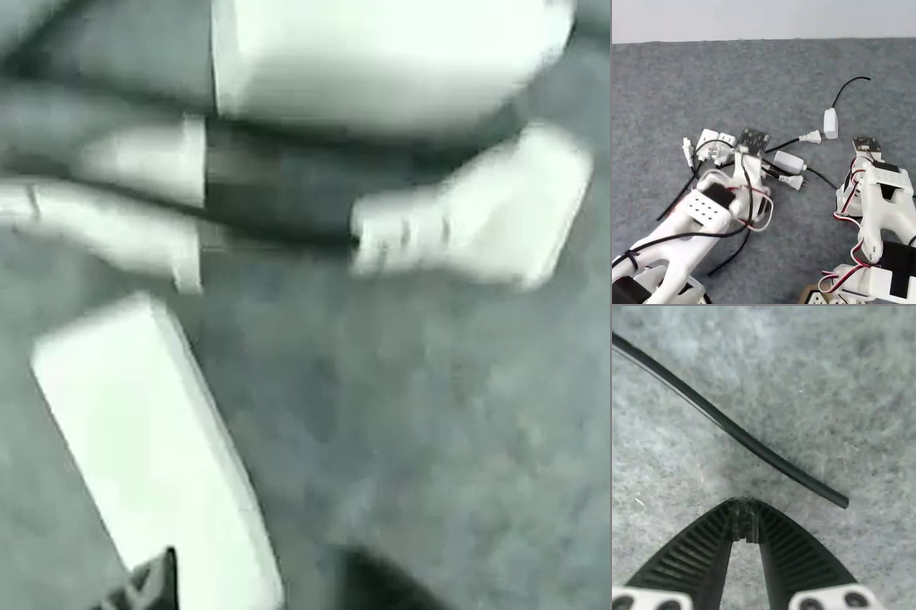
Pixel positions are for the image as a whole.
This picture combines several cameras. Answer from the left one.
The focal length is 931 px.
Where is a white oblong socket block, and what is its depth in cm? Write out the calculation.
Position in the image: (161, 461)
Edge pixels: (102, 522), (240, 457)
Span in the image = sqrt((240 - 102)^2 + (522 - 457)^2) = 153 px
Actual span ≈ 2.2 cm
Depth = focal length * actual span / span in the image = 931 * 2.2 / 153 = 13.4 cm
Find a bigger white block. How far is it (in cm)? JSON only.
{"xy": [376, 25], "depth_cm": 13.0}
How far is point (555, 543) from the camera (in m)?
0.16
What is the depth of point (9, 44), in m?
0.14
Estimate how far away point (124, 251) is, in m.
0.14
